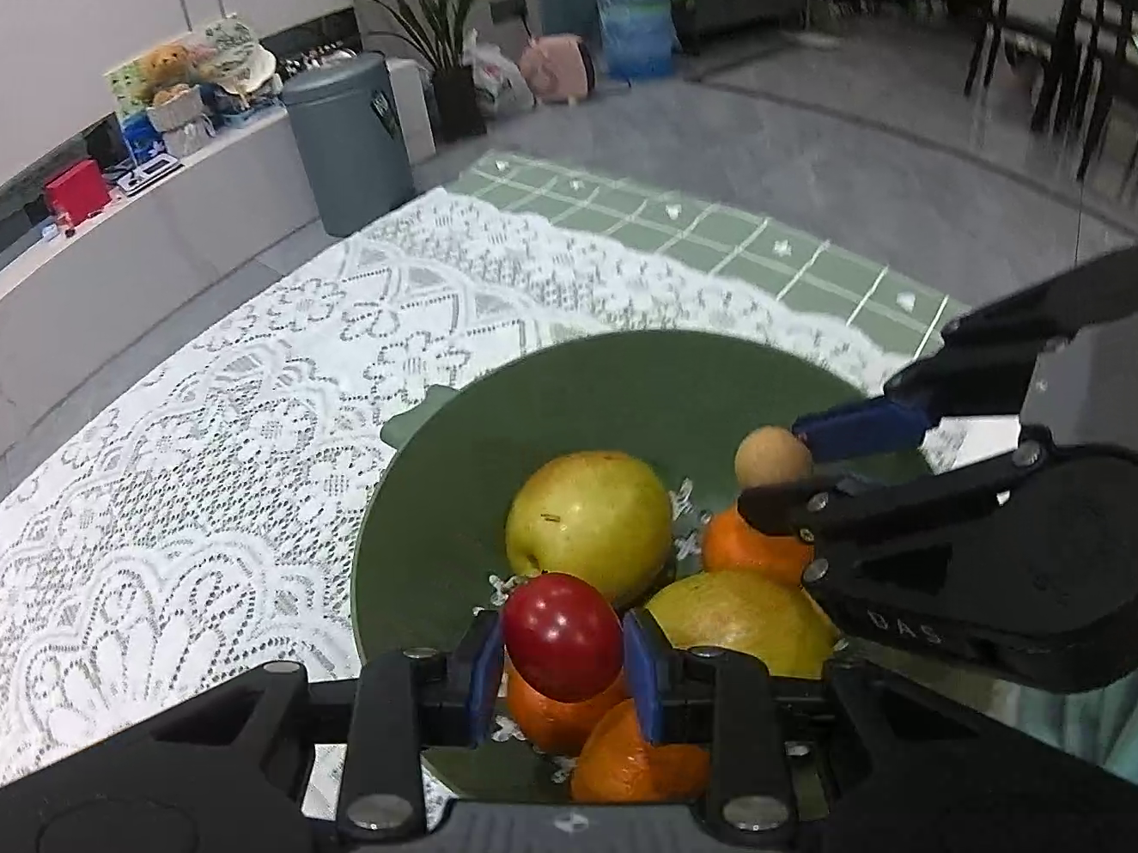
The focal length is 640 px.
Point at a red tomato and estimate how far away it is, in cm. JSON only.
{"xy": [564, 642], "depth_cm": 14.8}
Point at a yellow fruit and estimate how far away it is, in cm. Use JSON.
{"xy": [740, 611], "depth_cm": 19.3}
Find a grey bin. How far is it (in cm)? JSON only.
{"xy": [344, 122], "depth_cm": 119.1}
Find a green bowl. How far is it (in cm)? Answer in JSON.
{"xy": [669, 398], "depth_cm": 26.9}
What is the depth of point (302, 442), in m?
0.35
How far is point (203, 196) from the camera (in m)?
1.21
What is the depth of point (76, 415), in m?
1.12
